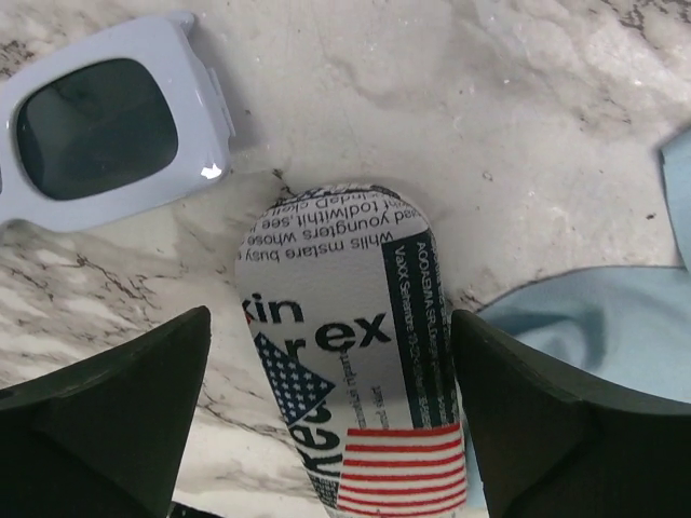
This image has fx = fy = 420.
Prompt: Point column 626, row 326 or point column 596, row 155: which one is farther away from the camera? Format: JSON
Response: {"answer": "point column 626, row 326"}

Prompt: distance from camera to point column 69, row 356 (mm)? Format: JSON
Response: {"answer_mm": 197}

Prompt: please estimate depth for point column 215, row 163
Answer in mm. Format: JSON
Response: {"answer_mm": 112}

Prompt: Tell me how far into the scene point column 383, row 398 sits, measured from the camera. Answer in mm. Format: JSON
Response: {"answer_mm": 130}

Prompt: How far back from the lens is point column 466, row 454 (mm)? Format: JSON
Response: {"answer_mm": 168}

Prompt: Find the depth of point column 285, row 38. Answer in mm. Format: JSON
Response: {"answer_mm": 118}

